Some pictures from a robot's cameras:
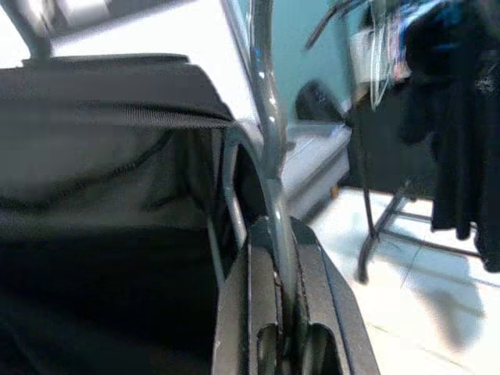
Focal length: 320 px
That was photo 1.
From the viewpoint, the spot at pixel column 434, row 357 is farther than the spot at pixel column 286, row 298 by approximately 73.1 centimetres.
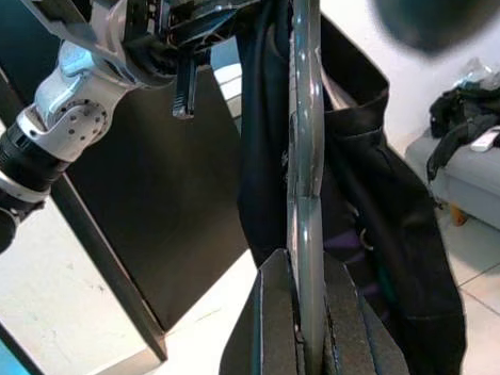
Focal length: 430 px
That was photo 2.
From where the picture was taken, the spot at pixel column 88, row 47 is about 28.1 centimetres away.
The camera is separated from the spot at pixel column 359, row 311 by 7.1 centimetres.
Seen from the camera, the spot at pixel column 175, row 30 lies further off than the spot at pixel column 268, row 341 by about 22.4 centimetres.
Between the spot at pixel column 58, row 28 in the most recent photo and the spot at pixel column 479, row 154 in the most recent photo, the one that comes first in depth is the spot at pixel column 58, row 28 in the most recent photo.
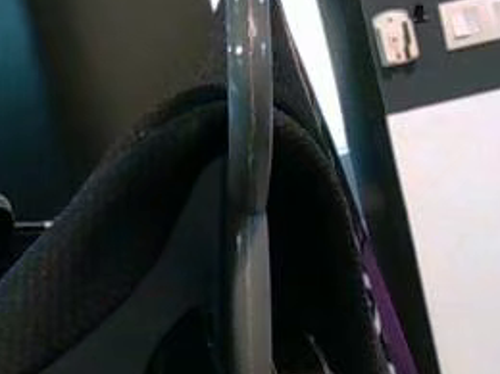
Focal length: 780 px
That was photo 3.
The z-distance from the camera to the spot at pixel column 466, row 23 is 126.0 centimetres.
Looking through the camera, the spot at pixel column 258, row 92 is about 8.8 centimetres away.
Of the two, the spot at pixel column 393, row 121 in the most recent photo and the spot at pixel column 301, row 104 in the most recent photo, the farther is the spot at pixel column 393, row 121 in the most recent photo.
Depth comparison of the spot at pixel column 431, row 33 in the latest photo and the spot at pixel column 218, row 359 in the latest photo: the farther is the spot at pixel column 431, row 33 in the latest photo.
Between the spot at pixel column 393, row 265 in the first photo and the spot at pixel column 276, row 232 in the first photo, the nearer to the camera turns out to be the spot at pixel column 276, row 232 in the first photo.
